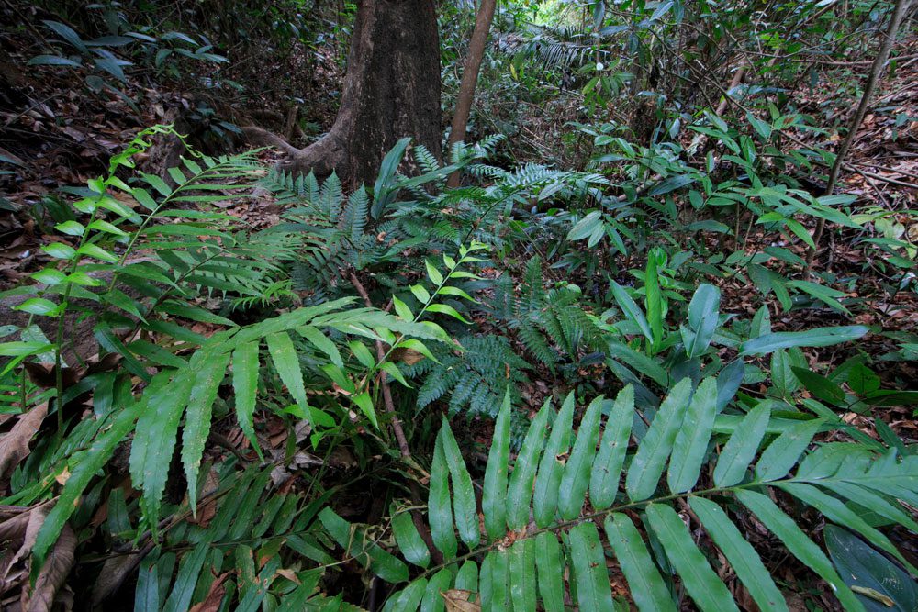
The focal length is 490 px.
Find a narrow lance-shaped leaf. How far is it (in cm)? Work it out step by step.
Pixel: (200, 417)
Edges: (191, 512), (211, 354)
Apparent span = √((211 − 191)² + (512 − 354)²) = 159 px
Physical span ≈ 11.5 cm
Depth = focal length × physical span ÷ apparent span = 490 × 11.5 ÷ 159 = 35.4 cm
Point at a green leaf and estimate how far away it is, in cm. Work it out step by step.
Pixel: (82, 479)
Edges: (32, 574), (139, 402)
Apparent span = √((139 − 32)² + (574 − 402)²) = 203 px
Physical span ≈ 14.1 cm
Depth = focal length × physical span ÷ apparent span = 490 × 14.1 ÷ 203 = 34.0 cm
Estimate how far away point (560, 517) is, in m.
0.415
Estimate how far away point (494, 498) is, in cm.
41.8
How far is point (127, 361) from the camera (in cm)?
43.0
